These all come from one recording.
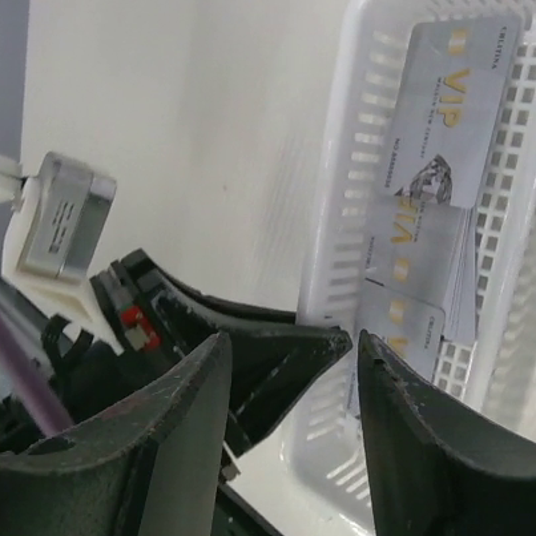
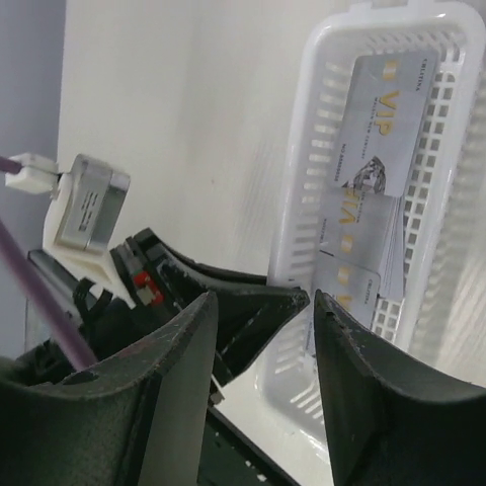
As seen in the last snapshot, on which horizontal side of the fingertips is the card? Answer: Right.
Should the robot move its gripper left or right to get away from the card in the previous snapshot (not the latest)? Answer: Left.
